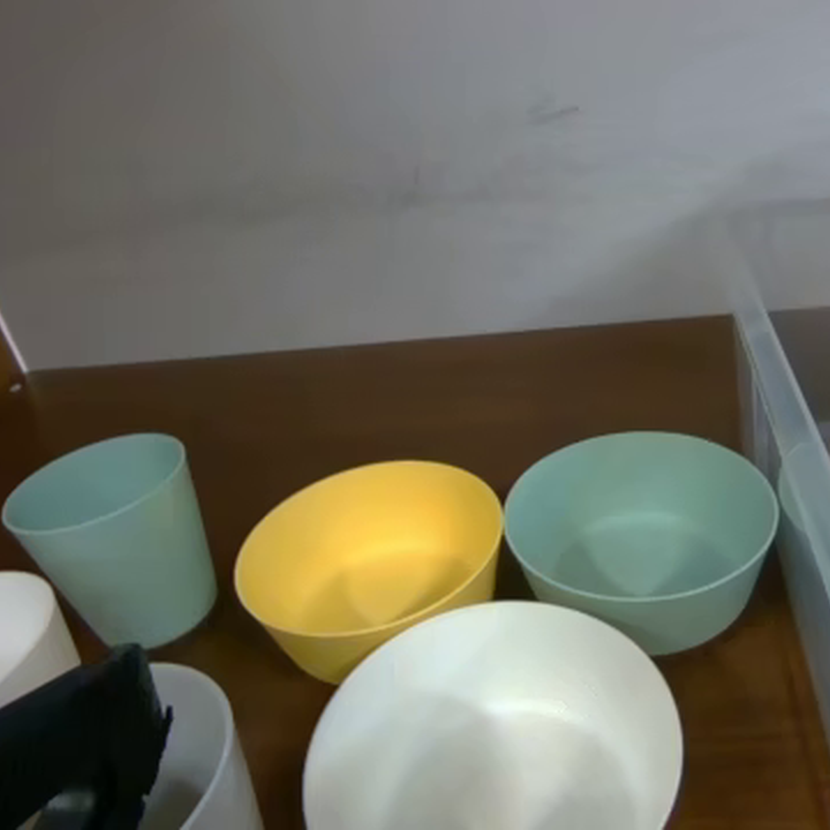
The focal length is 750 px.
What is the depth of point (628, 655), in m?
0.263
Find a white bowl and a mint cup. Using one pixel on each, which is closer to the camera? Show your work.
White bowl: at (501, 727), depth ≈ 28.4 cm
Mint cup: at (644, 510), depth ≈ 38.9 cm
Comparison: 28.4 < 38.9
Closer to the camera: white bowl
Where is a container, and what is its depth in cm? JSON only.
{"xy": [367, 554], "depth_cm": 38.8}
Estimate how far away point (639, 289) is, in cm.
60.8
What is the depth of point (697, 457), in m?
0.369
